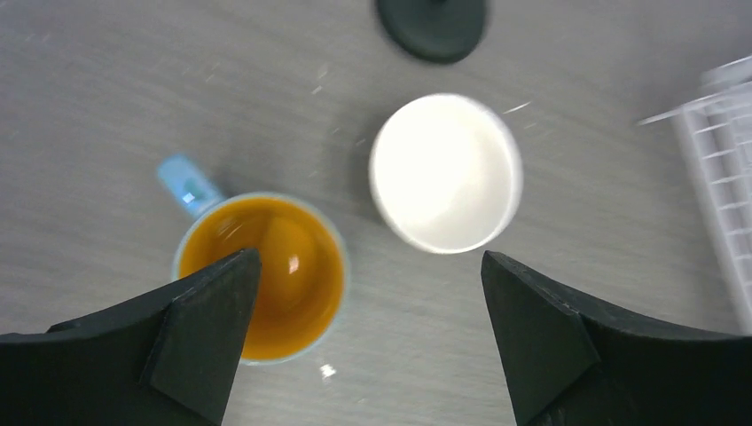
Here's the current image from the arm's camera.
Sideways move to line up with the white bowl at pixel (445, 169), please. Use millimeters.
Probably 64 mm right.
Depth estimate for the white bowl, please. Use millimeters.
Depth: 333 mm.
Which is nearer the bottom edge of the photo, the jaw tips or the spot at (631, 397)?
The spot at (631, 397) is nearer the bottom of the photo than the jaw tips.
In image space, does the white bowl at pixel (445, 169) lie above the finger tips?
Yes.
